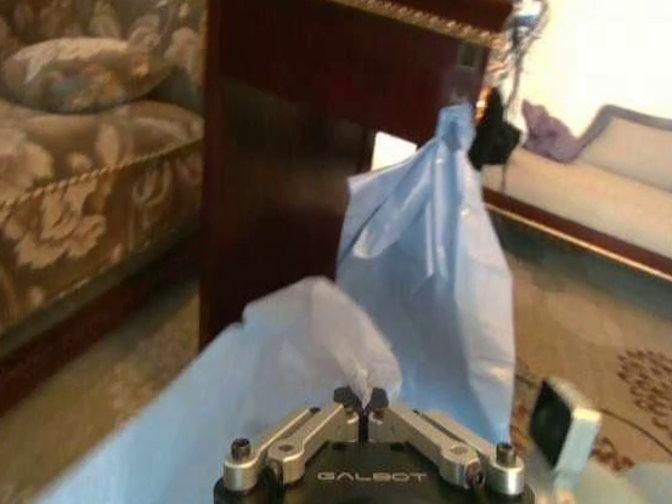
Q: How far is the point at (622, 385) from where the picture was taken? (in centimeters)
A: around 151 centimeters
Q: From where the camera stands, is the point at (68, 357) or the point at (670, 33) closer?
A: the point at (68, 357)
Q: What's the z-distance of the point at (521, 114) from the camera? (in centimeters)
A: around 230 centimeters
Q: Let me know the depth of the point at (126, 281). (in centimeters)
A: around 109 centimeters
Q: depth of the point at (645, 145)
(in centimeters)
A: around 218 centimeters
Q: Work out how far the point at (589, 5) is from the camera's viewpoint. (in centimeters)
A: around 213 centimeters
